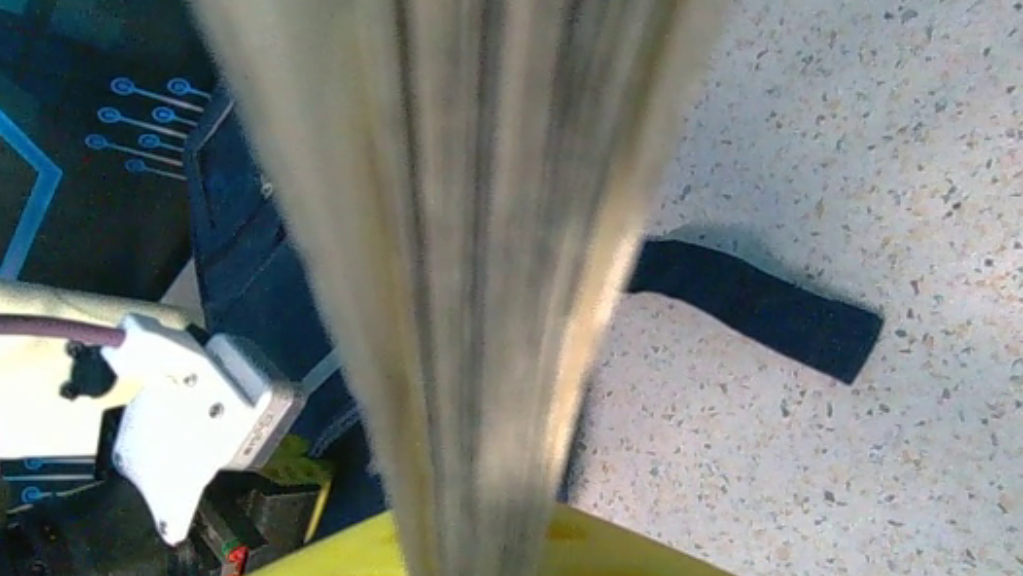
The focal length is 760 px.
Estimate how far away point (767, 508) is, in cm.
26.8
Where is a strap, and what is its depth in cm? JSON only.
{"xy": [751, 306], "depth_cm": 27.5}
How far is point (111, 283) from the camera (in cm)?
83.7
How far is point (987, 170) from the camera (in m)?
0.231
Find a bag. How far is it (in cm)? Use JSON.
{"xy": [247, 253], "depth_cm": 48.8}
